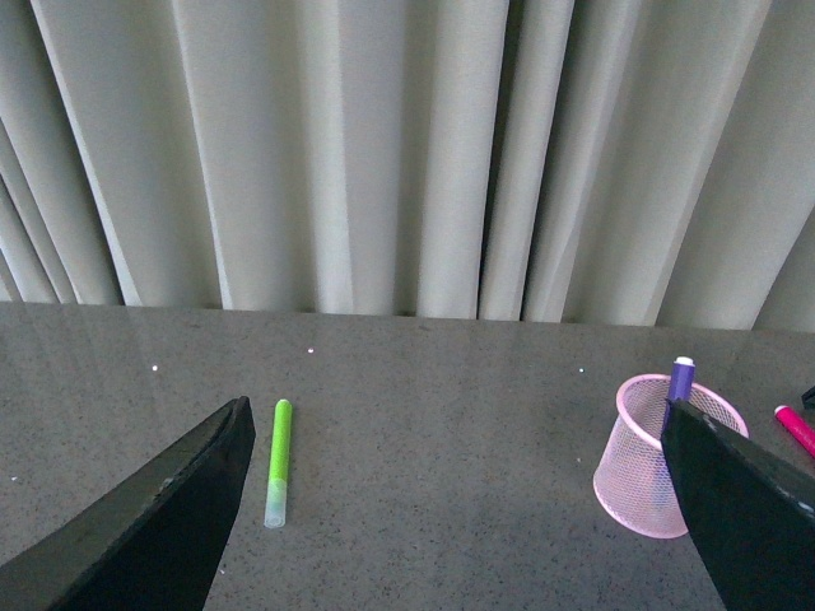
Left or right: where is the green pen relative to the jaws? left
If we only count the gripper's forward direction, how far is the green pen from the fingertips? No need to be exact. 244 millimetres ahead.
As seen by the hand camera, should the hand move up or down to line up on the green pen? Down, as the camera sees it.
